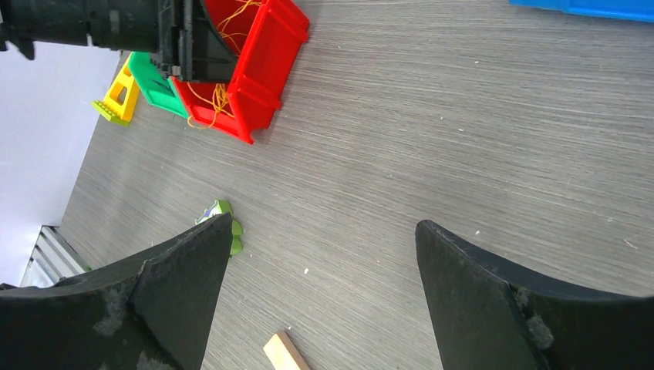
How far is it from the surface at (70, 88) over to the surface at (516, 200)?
I get 819 mm.
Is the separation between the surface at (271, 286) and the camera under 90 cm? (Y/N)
Y.
